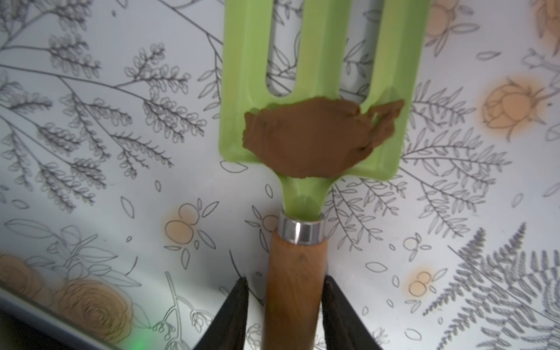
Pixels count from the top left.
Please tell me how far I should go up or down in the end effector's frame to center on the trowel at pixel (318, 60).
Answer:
Up 90mm
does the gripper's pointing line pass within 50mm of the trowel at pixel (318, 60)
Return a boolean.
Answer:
False
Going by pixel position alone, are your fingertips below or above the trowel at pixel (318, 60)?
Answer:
Below
